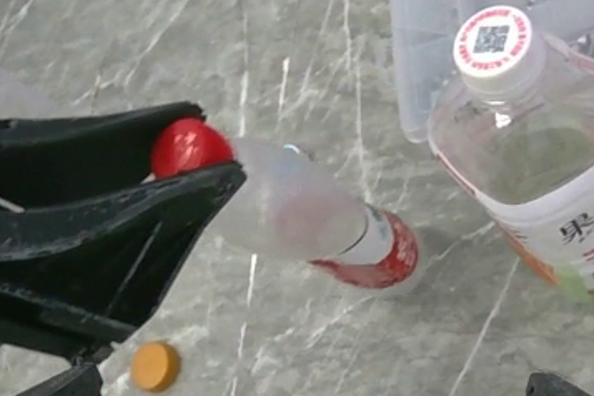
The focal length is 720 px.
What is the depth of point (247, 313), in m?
0.555
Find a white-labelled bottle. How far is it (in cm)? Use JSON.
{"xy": [543, 127], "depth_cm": 27.7}
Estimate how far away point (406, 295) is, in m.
0.498
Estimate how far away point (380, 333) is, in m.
0.500
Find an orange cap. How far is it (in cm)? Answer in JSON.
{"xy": [155, 368], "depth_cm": 57.0}
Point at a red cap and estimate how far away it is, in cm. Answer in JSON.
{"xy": [190, 148], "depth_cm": 29.1}
